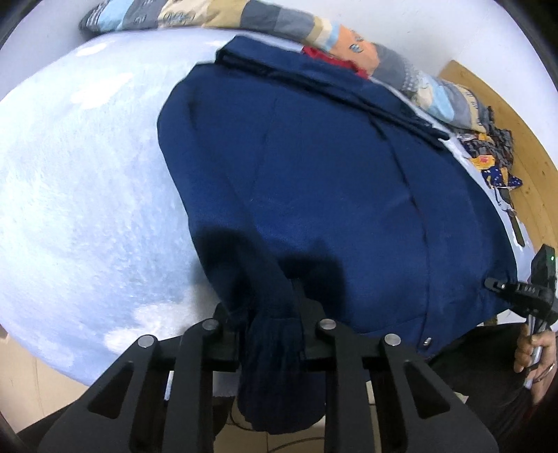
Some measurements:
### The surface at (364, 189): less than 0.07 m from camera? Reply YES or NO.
NO

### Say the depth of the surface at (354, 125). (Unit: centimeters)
22.8 cm

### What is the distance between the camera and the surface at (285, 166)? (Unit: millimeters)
163 mm

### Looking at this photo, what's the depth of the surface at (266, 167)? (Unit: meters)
0.158 m

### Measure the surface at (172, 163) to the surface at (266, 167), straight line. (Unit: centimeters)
7.0 cm

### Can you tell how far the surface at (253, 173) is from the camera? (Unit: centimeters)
15.3 cm

